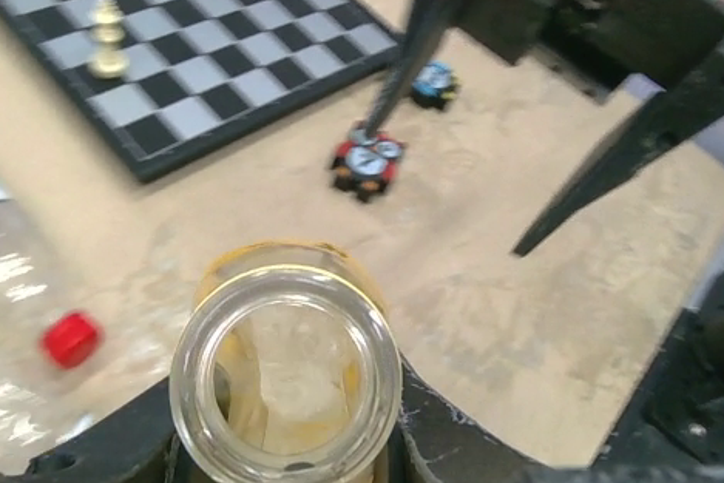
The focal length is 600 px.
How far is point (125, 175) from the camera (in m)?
0.456
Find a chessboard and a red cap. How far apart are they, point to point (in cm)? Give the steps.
Chessboard: pixel (243, 36), depth ≈ 54.5 cm
Red cap: pixel (71, 340), depth ≈ 33.6 cm
Gap in the image plane ≈ 24.9 cm
Depth gap = 54.5 − 33.6 = 20.9 cm
Total distance = √(gap in the image plane² + depth gap²) = √(24.9² + 20.9²) = 32.5 cm
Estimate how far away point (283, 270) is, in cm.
8.6
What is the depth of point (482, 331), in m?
0.463
